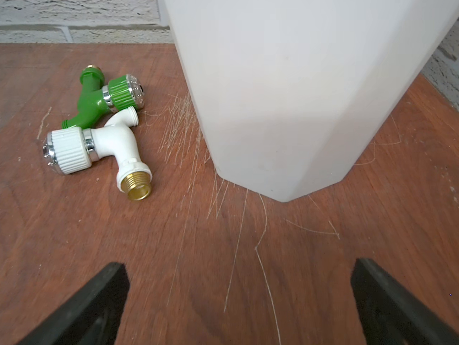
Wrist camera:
tool-frame up/down offset to the bin at <281, 58> - 6.9 centimetres up
the bin at <281, 58> along-axis offset from fingertips - 5.2 centimetres
end effector lateral offset to the bin at <281, 58> - 1.7 centimetres right
